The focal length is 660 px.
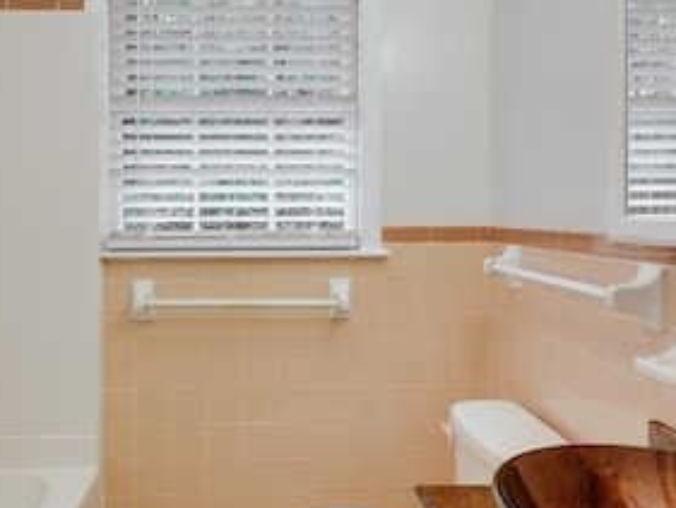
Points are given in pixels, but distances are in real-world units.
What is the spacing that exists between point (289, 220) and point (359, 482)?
2.82 feet

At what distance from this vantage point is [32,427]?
1.96 m

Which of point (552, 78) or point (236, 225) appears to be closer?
point (552, 78)

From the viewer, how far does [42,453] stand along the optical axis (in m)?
1.96

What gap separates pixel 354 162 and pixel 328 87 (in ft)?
0.85

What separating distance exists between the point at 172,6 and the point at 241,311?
39.8 inches

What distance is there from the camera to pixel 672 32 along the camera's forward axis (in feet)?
3.91

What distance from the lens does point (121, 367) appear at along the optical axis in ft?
6.56

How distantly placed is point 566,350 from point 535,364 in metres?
0.17

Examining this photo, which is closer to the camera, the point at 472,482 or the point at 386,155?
the point at 472,482

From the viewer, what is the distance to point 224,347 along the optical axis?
2.05 metres

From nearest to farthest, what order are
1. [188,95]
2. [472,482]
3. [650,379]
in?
[650,379]
[472,482]
[188,95]

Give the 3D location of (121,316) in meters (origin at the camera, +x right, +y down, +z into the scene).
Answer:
(-0.68, 0.19, 2.00)

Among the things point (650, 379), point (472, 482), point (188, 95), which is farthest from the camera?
point (188, 95)

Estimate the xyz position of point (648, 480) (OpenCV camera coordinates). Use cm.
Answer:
(44, 32, 103)

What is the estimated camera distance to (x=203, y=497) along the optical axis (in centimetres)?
206

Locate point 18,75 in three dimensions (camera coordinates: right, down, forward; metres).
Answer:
(-0.99, -0.55, 1.91)

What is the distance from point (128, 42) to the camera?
2.05m

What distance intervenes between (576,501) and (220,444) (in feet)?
4.22

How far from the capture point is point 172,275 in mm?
2010

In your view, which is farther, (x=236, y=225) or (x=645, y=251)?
(x=236, y=225)

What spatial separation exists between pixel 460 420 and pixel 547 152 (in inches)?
28.8

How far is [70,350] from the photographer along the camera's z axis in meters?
1.97
